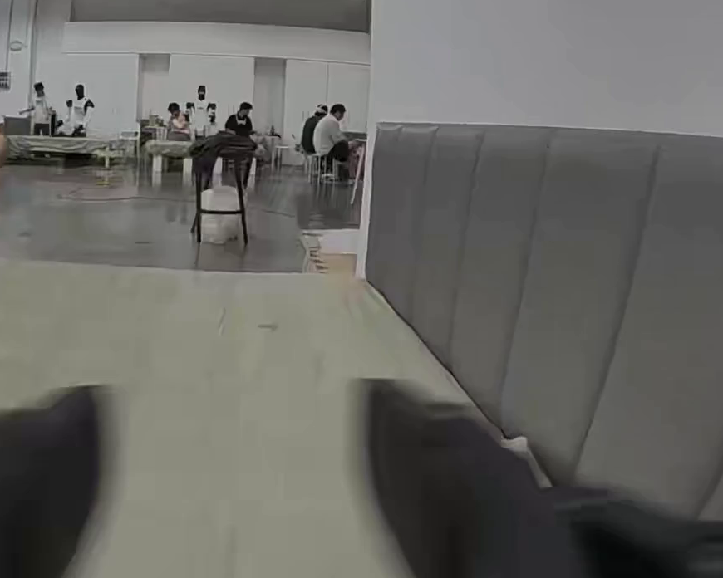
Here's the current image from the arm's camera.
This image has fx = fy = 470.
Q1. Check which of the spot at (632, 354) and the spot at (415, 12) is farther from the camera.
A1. The spot at (415, 12).

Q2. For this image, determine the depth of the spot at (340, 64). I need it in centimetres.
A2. Approx. 761.2 cm.

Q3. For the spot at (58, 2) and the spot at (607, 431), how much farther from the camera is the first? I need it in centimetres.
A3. Approx. 545.2 cm.

